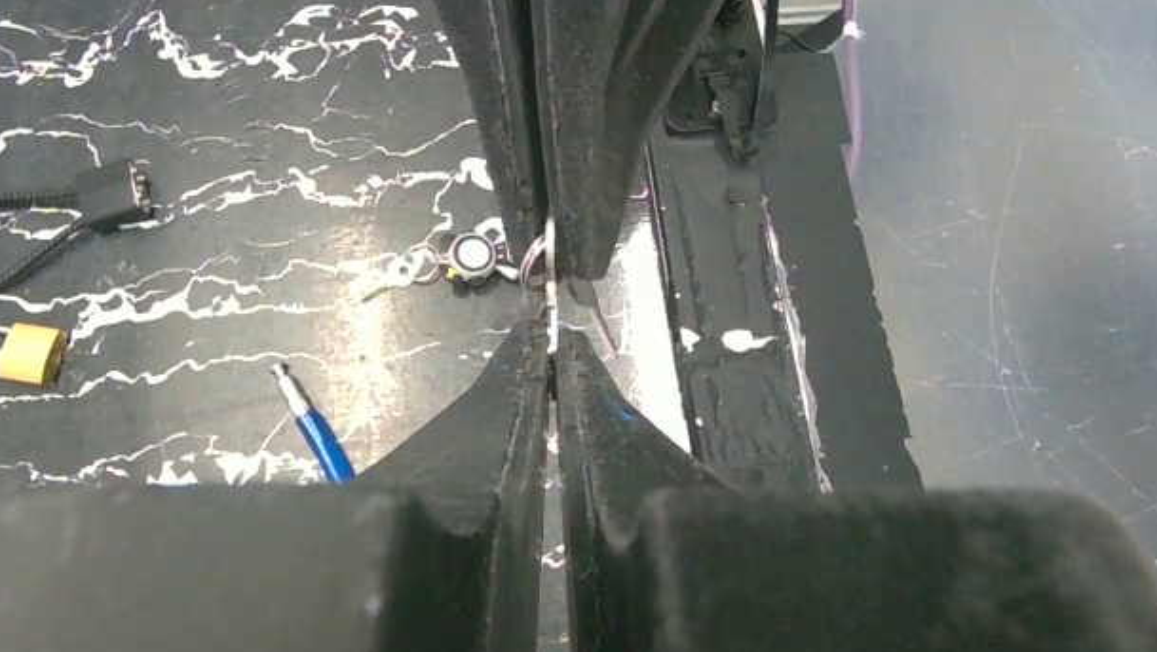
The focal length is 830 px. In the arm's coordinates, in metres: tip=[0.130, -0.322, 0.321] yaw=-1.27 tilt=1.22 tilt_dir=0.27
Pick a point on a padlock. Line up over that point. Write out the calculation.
Padlock: at (31, 346)
Going straight down, the gripper lands at: (516, 469)
Error right in the image ≈ -0.259 m
Error up in the image ≈ 0.060 m
Image right, in the arm's axes = (cos(yaw), sin(yaw)) = (cos(-1.27), sin(-1.27)) = (0.296, -0.955)
Image up, in the arm's axes = (-sin(yaw), cos(yaw)) = (0.955, 0.296)
Move = error right * image right + error up * image up = -0.259 * (0.296, -0.955) + 0.060 * (0.955, 0.296) = (-0.019, 0.265) m
Target = tip + move = (0.130, -0.322) + (-0.019, 0.265) = (0.111, -0.057) m
Length of the move = sqrt((-0.019)^2 + 0.265^2) = 0.266 m
Lined up to begin with (within 0.02 m)? 0.266 >= 0.02, so no
